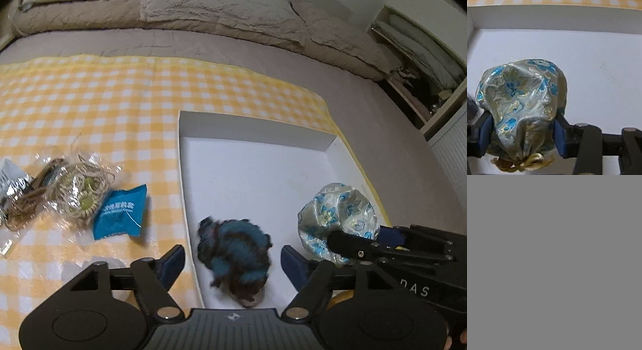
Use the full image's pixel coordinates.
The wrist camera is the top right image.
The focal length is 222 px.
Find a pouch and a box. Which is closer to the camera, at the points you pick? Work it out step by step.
Pouch: at (523, 92), depth: about 12.6 cm
Box: at (560, 20), depth: about 34.5 cm
Comparison: 12.6 < 34.5
Closer: pouch
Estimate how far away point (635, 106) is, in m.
0.258
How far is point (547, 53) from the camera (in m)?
0.329
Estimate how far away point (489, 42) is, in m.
0.357
